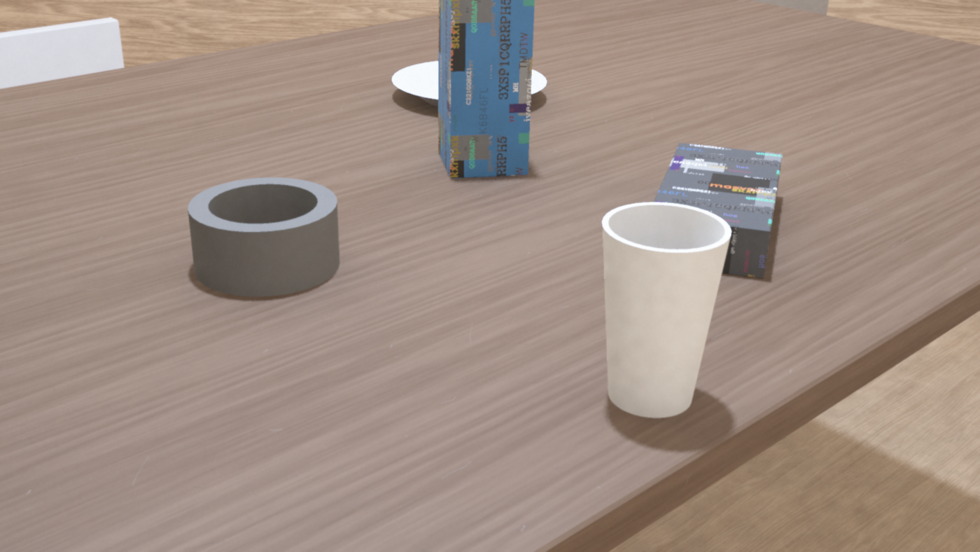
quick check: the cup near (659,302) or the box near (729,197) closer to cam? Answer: cup
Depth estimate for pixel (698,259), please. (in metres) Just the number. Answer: 0.571
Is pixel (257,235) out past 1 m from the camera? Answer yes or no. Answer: no
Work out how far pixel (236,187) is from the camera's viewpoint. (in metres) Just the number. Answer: 0.801
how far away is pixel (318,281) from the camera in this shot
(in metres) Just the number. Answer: 0.766
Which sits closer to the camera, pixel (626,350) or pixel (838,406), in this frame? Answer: pixel (626,350)
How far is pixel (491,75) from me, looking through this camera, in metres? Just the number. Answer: 0.930
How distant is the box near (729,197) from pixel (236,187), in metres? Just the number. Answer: 0.367
